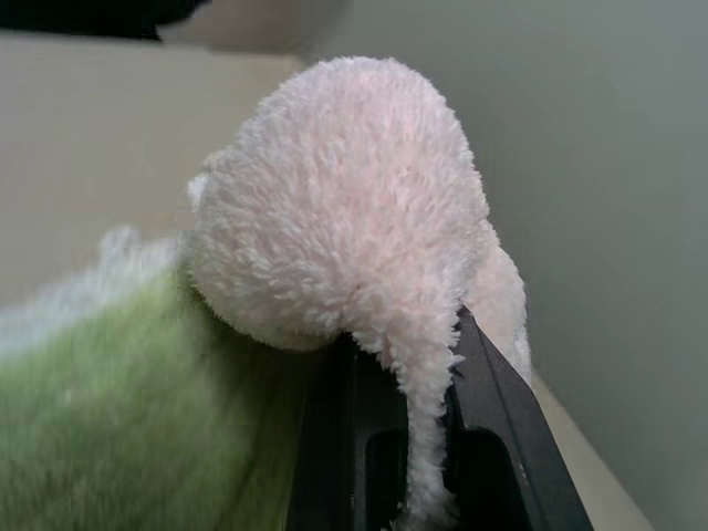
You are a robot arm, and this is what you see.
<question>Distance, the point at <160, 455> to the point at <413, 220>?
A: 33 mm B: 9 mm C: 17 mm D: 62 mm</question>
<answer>D</answer>
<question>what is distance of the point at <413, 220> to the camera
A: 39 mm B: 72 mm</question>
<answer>B</answer>
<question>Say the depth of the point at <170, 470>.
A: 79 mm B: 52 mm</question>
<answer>A</answer>
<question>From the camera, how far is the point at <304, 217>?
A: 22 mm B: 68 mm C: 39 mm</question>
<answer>B</answer>
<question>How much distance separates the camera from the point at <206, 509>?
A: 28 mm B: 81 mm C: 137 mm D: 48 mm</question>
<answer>B</answer>
